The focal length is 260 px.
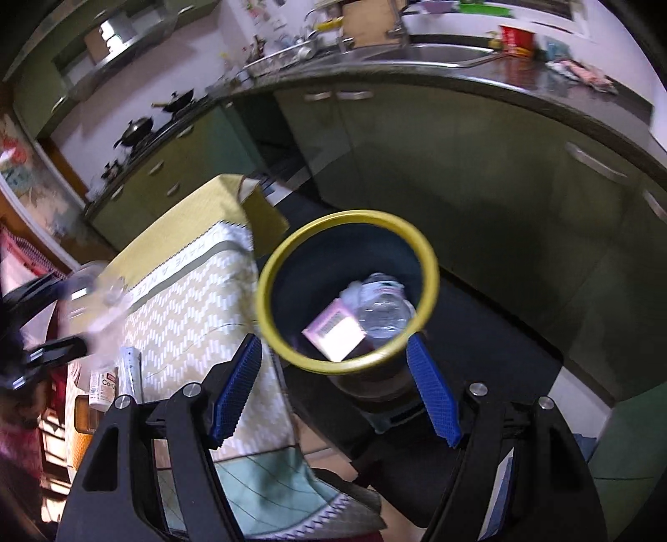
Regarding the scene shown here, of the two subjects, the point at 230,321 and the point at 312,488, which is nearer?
the point at 312,488

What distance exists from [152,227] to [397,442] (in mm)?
923

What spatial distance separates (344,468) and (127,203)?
6.573 ft

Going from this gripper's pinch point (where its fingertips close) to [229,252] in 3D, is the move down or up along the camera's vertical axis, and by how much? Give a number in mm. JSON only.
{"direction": "up", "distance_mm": 69}

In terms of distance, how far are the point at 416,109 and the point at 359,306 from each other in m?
0.49

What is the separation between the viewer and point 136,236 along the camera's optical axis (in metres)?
1.52

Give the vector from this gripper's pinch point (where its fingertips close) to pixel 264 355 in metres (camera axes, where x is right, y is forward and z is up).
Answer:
(-0.082, 0.168, -0.061)

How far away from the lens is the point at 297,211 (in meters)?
1.53

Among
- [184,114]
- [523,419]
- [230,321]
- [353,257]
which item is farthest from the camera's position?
[184,114]

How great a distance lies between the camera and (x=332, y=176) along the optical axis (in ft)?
3.58

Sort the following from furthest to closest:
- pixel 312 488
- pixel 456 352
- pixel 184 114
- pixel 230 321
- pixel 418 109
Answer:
pixel 184 114 > pixel 456 352 > pixel 418 109 > pixel 230 321 > pixel 312 488

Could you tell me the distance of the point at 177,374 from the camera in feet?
0.83

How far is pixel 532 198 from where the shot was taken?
0.41m

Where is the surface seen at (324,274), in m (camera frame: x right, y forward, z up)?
(-0.011, 0.429, 0.002)

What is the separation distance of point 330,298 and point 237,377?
1.226 feet

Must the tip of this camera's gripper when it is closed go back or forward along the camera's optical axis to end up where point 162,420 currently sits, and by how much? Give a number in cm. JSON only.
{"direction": "back", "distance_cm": 6.8}

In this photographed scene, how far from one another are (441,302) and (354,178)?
1.958ft

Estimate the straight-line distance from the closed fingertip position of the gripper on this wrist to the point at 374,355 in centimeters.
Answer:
13.5

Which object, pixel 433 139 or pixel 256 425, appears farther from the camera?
pixel 433 139

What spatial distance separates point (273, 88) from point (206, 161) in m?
1.01

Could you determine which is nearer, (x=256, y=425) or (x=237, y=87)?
(x=256, y=425)

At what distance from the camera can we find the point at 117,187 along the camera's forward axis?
4.087 ft

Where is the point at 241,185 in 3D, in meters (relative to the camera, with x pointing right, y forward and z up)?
(-0.189, 0.501, 0.189)

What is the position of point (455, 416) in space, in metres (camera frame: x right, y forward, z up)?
(0.039, 0.065, -0.044)

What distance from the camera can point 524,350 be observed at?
721 mm

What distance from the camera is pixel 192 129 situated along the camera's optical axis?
139.3 centimetres

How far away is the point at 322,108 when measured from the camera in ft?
2.44
